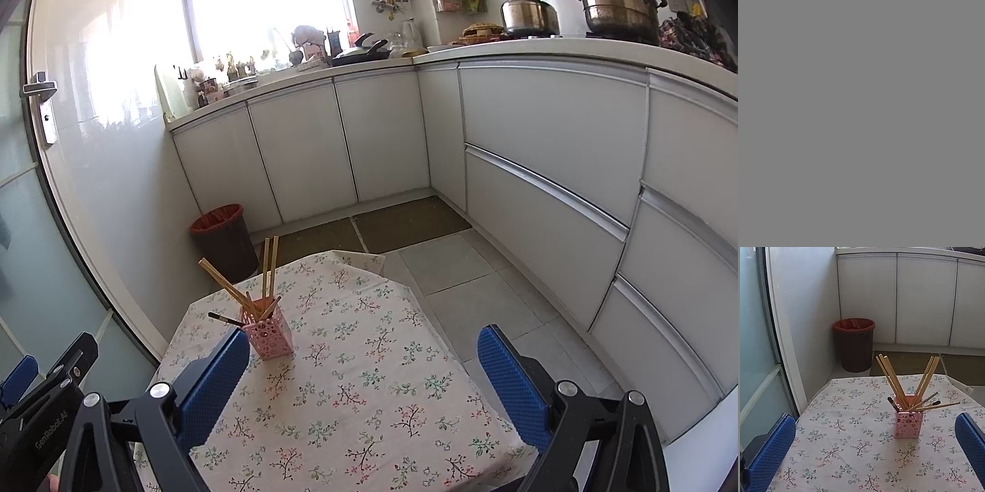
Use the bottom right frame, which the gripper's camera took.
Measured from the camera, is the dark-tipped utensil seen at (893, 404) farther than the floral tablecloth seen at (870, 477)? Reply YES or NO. YES.
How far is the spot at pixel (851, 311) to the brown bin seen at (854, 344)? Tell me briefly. Around 32.0 cm, point to point.
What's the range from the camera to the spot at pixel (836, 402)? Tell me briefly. Estimated at 66.4 cm.
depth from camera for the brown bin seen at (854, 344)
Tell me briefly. Roughly 118.0 cm.
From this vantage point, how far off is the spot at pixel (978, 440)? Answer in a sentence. The depth is 8.0 cm.
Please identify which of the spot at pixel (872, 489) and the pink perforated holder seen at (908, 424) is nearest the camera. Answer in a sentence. The nearer one is the spot at pixel (872, 489).
